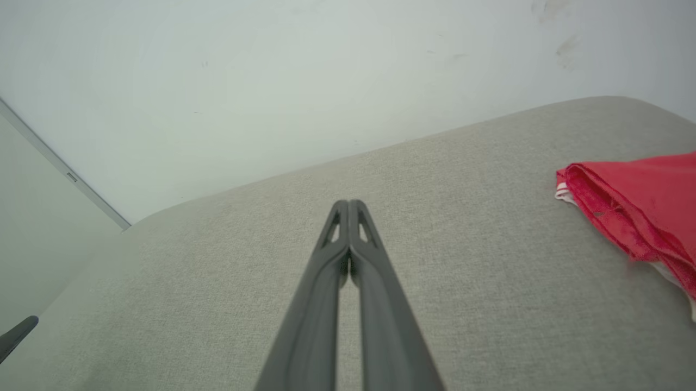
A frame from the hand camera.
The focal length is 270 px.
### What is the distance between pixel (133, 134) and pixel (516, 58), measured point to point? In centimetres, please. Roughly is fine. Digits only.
103

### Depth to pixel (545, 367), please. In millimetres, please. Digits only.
164

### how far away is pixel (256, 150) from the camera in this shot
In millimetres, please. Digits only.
748

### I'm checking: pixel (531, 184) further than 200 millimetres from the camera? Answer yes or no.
Yes.

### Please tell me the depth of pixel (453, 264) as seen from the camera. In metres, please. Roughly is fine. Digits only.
0.24

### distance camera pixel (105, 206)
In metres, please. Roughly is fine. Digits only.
0.98

